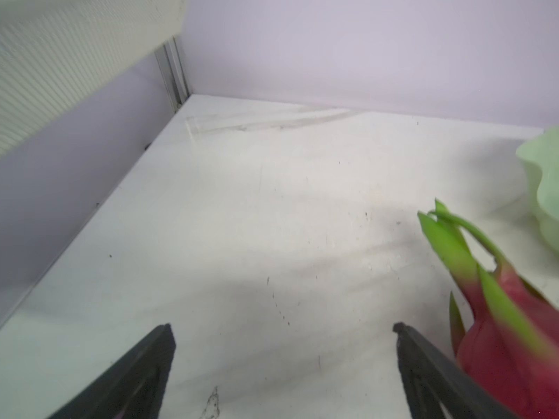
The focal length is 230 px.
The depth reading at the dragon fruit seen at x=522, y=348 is 113 mm.
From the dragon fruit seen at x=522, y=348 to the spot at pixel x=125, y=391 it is 171 mm.
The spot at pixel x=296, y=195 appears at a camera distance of 279 mm.
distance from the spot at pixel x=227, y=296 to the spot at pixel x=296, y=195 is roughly 130 mm
